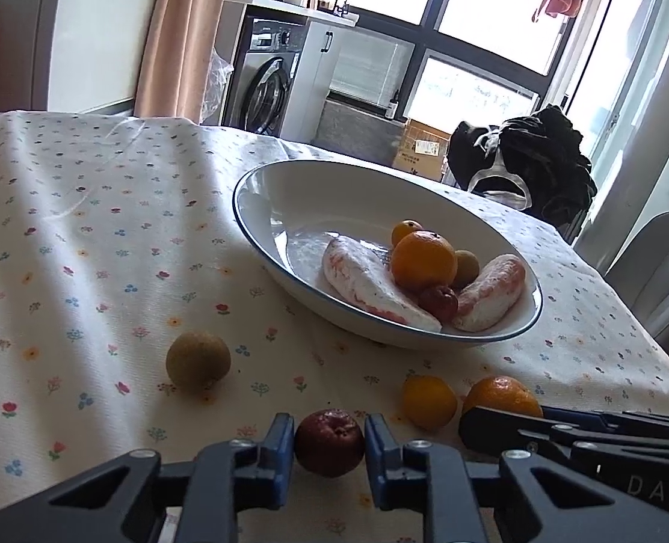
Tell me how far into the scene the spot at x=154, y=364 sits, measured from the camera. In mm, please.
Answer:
184 mm
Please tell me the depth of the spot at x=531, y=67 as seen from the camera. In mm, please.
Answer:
2346 mm
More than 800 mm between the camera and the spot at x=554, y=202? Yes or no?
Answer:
yes
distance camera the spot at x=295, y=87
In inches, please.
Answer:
84.6 in
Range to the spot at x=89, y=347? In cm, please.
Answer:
17.2 cm
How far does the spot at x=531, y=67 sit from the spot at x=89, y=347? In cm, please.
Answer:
284.8 cm
